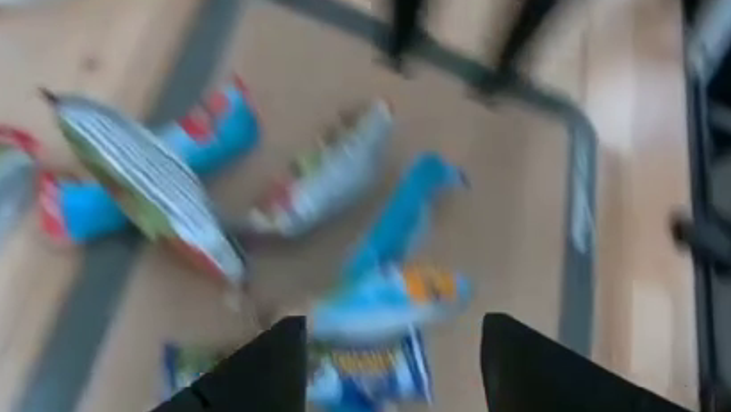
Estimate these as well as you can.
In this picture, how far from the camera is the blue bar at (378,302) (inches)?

11.2 in.

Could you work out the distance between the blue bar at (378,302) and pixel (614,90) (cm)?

29.9 cm.

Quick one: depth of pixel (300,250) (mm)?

320 mm.

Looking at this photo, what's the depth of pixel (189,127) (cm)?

31.0 cm.

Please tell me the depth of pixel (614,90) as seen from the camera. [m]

0.469 m.

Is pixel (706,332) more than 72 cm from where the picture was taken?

No.

